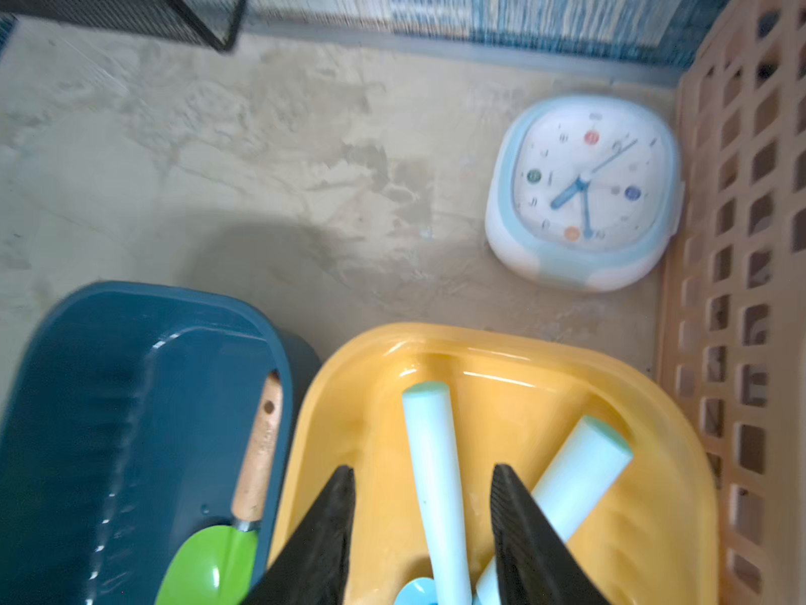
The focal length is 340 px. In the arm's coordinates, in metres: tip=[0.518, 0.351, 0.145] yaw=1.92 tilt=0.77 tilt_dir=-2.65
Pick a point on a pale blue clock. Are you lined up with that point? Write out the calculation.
Pale blue clock: pixel (585, 190)
Going straight down, the gripper lands at: (444, 458)
Gap right in the picture ≈ 0.079 m
Gap up in the picture ≈ 0.129 m
Picture right, in the arm's axes = (cos(yaw), sin(yaw)) = (cos(1.92), sin(1.92)) = (-0.342, 0.940)
Picture up, in the arm's axes = (-sin(yaw), cos(yaw)) = (-0.940, -0.342)
Move = gap right · picture right + gap up · picture up = 0.079 · (-0.342, 0.940) + 0.129 · (-0.940, -0.342) = (-0.148, 0.030) m
Goal = tip + move = (0.518, 0.351) + (-0.148, 0.030) = (0.370, 0.381) m
Distance to move = √((-0.148)² + 0.030²) = 0.151 m
Lined up (within 0.02 m)? 0.151 ≥ 0.02, so no
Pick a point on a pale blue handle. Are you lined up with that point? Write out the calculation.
Pale blue handle: pixel (432, 419)
Going straight down, the gripper lands at: (444, 458)
Gap right in the picture ≈ -0.005 m
Gap up in the picture ≈ 0.018 m
Picture right, in the arm's axes = (cos(yaw), sin(yaw)) = (cos(1.92), sin(1.92)) = (-0.342, 0.940)
Picture up, in the arm's axes = (-sin(yaw), cos(yaw)) = (-0.940, -0.342)
Move = gap right · picture right + gap up · picture up = -0.005 · (-0.342, 0.940) + 0.018 · (-0.940, -0.342) = (-0.015, -0.011) m
Goal = tip + move = (0.518, 0.351) + (-0.015, -0.011) = (0.503, 0.340) m
Distance to move = √((-0.015)² + (-0.011)²) = 0.019 m
Lined up (within 0.02 m)? 0.019 < 0.02, so yes
